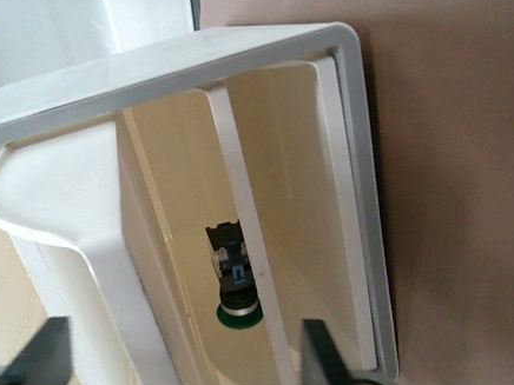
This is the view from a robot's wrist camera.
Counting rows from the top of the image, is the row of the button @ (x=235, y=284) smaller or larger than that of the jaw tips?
The row number is smaller for the button @ (x=235, y=284).
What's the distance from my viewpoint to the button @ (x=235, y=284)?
Close to 334mm.
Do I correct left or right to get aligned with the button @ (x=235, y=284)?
From what I can see, right.
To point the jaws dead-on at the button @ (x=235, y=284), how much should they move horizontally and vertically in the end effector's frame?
Move the gripper 26mm to the right and 31mm down.
